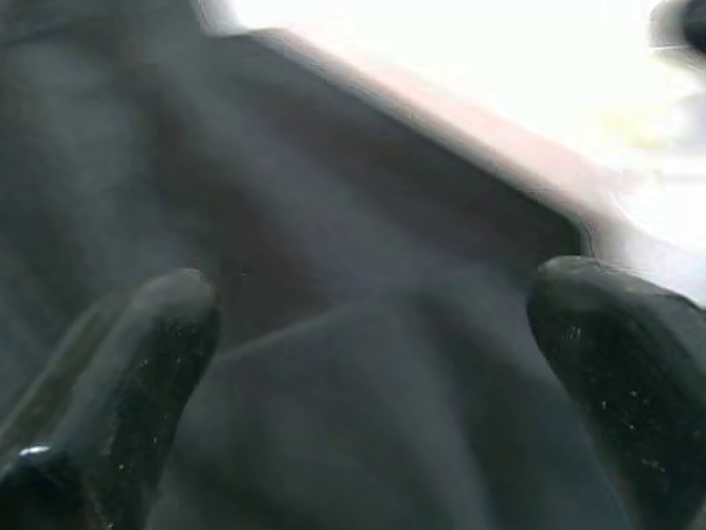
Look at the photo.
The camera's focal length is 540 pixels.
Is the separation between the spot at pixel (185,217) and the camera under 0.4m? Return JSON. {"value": true}
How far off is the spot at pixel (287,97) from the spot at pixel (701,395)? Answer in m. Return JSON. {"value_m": 0.251}
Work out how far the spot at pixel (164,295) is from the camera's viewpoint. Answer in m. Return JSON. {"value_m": 0.081}
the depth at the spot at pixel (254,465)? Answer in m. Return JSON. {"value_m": 0.145}
